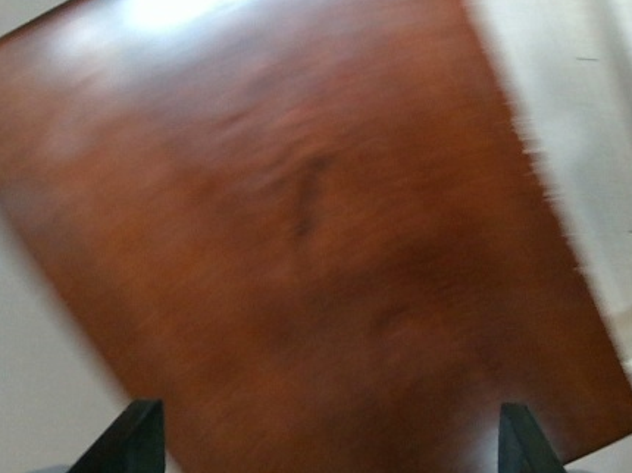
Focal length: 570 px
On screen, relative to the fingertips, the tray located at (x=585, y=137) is higher.
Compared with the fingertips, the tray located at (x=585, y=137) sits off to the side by 153mm right.
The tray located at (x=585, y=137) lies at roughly 374mm from the camera.
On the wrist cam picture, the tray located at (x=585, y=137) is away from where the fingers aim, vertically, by 85mm up.
